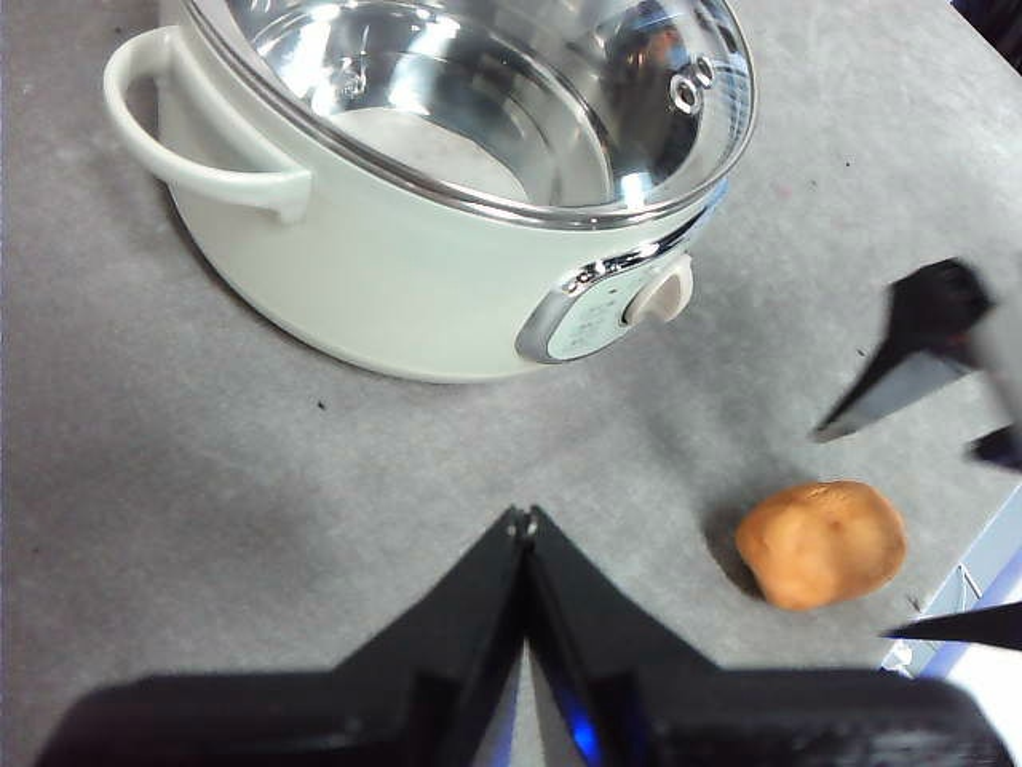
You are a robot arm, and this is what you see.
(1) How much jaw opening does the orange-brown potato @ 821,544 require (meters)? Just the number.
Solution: 0.056
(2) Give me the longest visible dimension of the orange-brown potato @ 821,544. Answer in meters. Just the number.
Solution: 0.080
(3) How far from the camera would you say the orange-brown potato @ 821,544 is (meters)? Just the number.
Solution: 0.345
